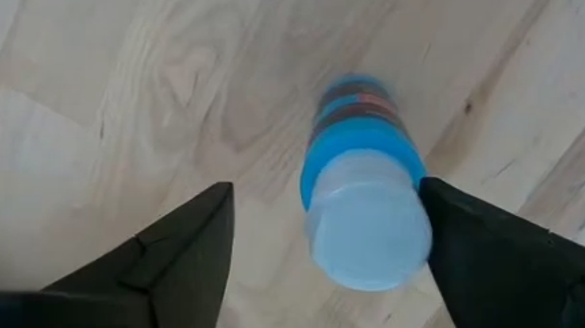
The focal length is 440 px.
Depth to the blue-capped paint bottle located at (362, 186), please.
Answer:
99 mm.
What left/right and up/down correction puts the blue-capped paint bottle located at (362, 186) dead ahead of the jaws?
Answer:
Right: 8 mm, up: 8 mm.
